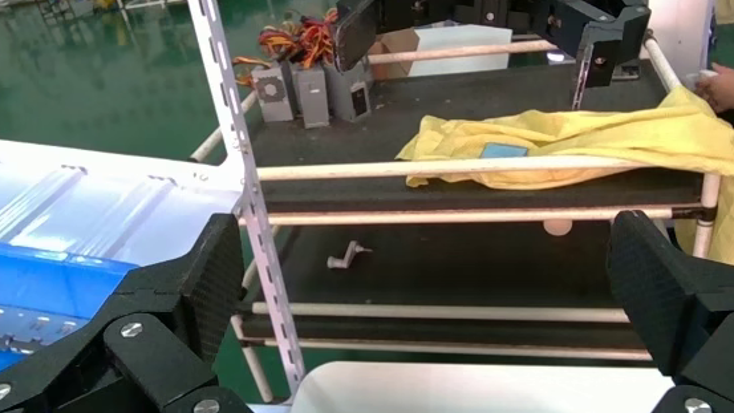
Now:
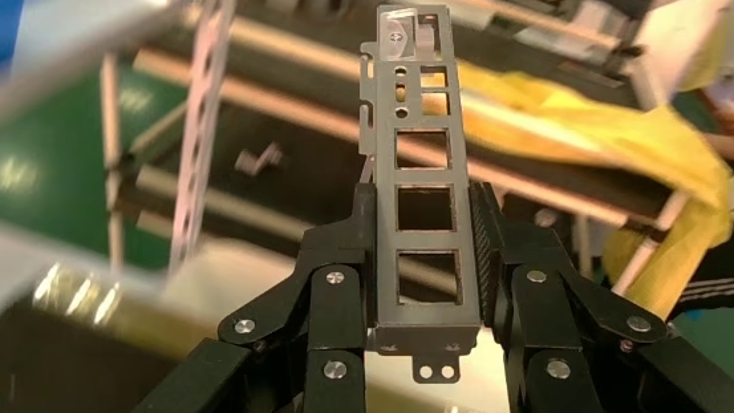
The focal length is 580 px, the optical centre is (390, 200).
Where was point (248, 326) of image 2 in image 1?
on the gripper
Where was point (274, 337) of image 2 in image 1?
on the gripper
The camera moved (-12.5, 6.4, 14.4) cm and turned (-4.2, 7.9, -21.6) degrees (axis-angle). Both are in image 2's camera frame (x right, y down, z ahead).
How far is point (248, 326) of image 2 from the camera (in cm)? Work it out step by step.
Match in image 1: it moves with the camera, so can't triangulate
Depth by eye ≈ 10.8 cm
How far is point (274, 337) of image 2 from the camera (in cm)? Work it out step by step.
Match in image 1: it moves with the camera, so can't triangulate
Depth by eye ≈ 10.7 cm
